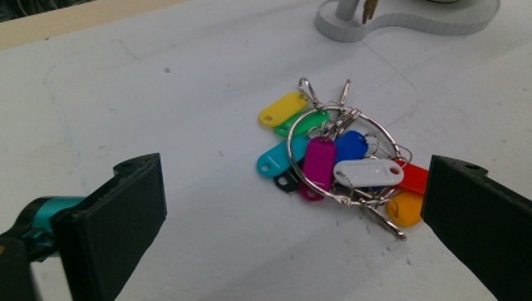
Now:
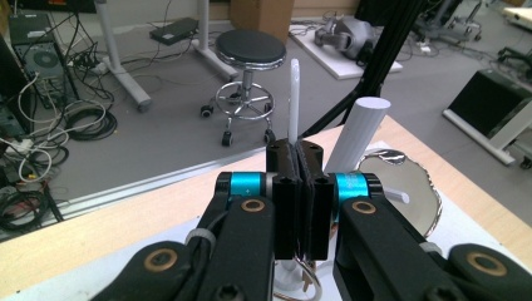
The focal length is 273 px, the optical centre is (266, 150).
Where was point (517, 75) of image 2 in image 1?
out of view
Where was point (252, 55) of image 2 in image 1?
out of view
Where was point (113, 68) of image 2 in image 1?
out of view
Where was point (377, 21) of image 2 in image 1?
out of view
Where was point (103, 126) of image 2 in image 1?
hidden
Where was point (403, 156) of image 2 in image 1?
out of view
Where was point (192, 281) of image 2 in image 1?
on the gripper
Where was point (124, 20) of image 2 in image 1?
out of view
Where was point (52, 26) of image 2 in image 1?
out of view
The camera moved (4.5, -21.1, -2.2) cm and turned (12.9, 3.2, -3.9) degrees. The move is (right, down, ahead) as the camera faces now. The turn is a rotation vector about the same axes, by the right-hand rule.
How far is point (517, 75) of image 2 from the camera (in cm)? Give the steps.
Match in image 1: out of view, so can't triangulate
Estimated depth ≈ 261.6 cm
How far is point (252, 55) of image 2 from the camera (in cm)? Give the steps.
Match in image 1: out of view, so can't triangulate
Estimated depth ≈ 113.2 cm
